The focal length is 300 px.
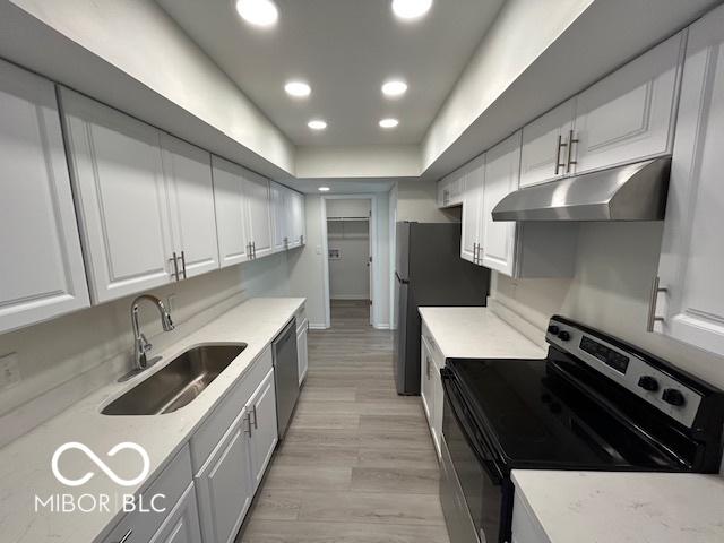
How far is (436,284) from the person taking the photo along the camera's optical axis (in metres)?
2.70

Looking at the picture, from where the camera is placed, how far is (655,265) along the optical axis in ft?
3.61

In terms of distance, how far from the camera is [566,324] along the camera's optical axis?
4.85ft

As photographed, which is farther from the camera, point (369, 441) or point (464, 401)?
point (369, 441)

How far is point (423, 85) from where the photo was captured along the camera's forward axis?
180cm

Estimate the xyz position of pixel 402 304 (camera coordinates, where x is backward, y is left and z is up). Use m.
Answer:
(-2.78, -0.38, -0.31)

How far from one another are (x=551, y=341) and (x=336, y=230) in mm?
5386

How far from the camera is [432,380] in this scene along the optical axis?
222cm

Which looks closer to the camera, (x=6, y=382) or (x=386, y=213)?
(x=6, y=382)

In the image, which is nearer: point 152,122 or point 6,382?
point 6,382

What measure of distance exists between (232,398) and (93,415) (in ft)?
1.70

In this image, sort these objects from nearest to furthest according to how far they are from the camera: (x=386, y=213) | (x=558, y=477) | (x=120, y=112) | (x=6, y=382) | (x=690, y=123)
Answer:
(x=690, y=123)
(x=558, y=477)
(x=6, y=382)
(x=120, y=112)
(x=386, y=213)

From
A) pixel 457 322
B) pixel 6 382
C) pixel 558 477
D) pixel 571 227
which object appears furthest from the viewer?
pixel 457 322

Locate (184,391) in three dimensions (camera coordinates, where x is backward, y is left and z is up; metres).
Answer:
(-1.79, 1.07, -0.73)

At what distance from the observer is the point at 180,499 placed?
107cm

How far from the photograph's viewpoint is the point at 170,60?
118 cm

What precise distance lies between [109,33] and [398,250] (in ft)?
7.75

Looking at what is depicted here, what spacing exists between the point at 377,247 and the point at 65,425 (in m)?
3.84

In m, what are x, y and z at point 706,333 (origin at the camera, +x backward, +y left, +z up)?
(-0.67, -0.78, -0.14)

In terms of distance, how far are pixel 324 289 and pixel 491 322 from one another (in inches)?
117

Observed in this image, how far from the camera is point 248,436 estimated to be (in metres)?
1.65

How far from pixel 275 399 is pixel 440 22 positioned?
2.35 meters

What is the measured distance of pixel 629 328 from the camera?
1196mm
